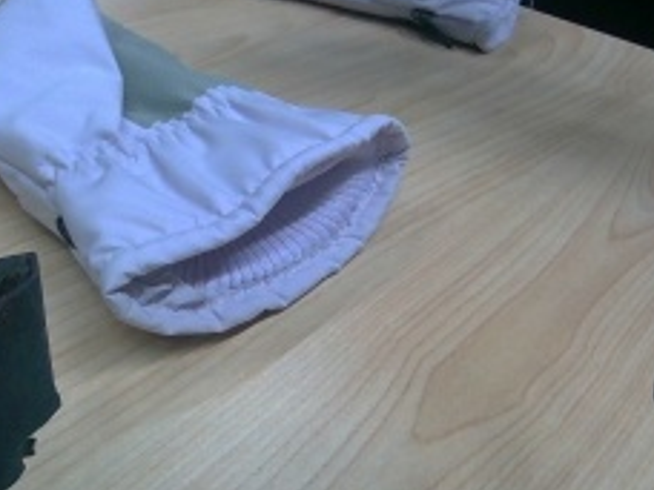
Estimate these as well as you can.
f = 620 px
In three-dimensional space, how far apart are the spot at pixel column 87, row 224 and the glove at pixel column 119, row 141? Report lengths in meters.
About 0.036 meters
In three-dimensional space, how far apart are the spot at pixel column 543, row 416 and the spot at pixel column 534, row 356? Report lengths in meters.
About 0.021 meters
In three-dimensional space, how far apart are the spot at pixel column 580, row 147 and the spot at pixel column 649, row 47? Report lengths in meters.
About 0.221 meters
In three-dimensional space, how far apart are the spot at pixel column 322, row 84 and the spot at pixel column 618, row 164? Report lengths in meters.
About 0.142 meters
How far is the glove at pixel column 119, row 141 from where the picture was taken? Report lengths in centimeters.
About 18.4 centimeters
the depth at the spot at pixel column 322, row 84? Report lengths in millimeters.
About 313 millimeters
